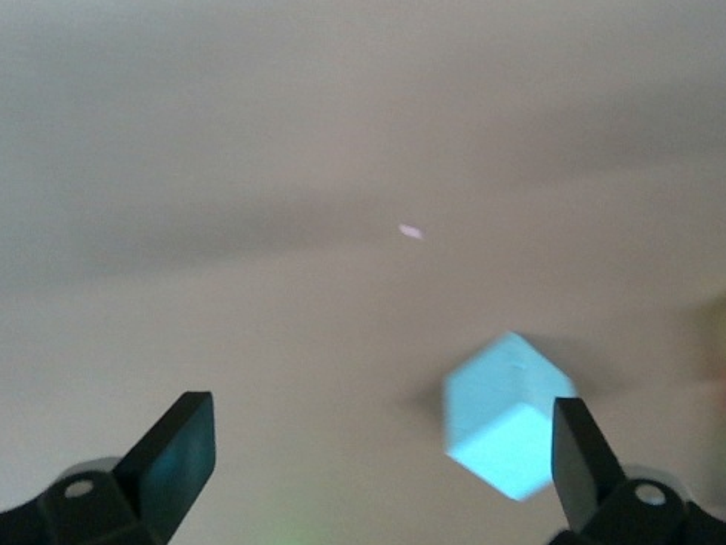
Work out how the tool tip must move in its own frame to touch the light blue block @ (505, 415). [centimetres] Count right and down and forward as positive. +5.6, +6.3, +14.3
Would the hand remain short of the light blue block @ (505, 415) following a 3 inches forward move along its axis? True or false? True
